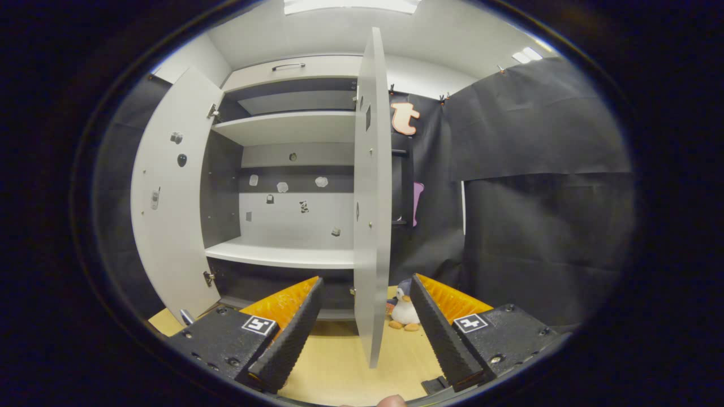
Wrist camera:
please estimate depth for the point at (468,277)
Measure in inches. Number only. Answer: 35.3
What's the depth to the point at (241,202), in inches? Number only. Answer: 24.9
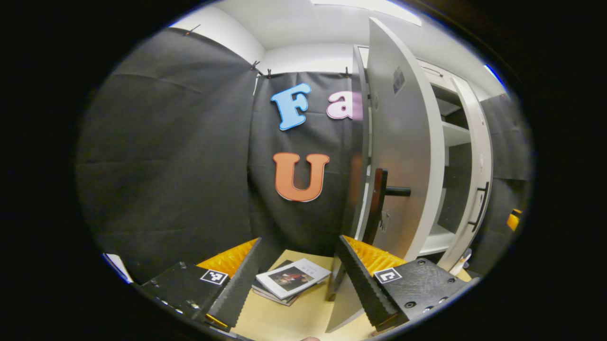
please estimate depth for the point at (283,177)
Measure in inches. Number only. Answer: 35.0
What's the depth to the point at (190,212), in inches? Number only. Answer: 21.0
